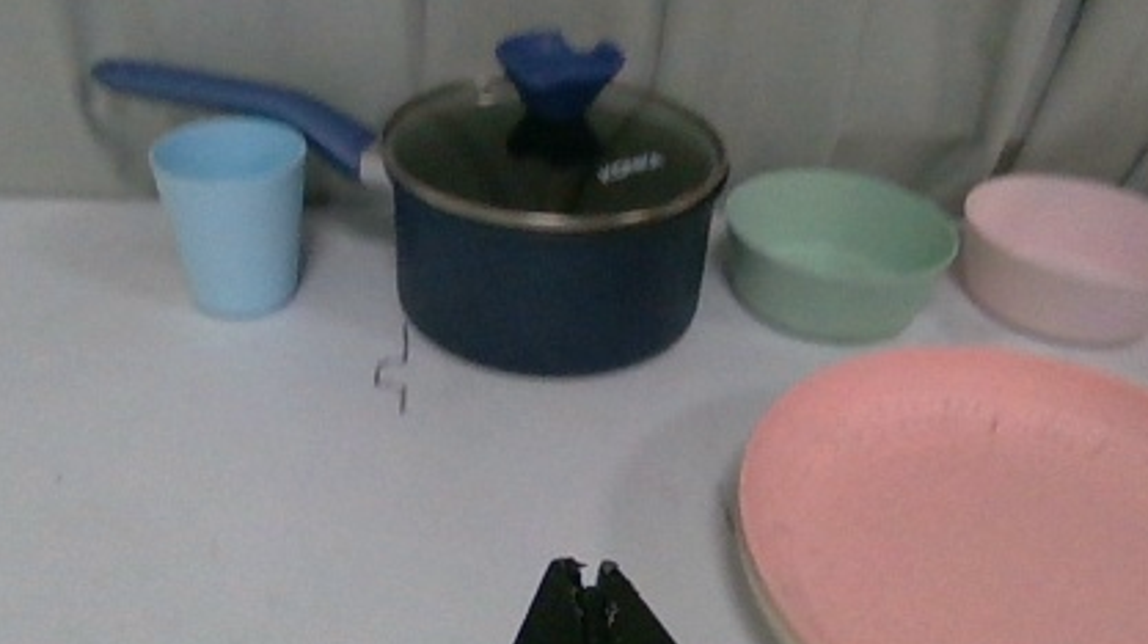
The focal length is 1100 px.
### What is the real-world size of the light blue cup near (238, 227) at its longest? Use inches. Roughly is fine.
4in.

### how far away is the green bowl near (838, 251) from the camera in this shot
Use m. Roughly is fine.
0.62m.

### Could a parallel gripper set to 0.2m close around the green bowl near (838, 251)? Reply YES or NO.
YES.

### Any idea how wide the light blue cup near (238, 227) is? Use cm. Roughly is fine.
6cm.

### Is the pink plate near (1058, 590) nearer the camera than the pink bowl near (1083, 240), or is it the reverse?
The pink plate.

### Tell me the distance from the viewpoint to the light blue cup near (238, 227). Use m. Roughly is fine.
0.53m.

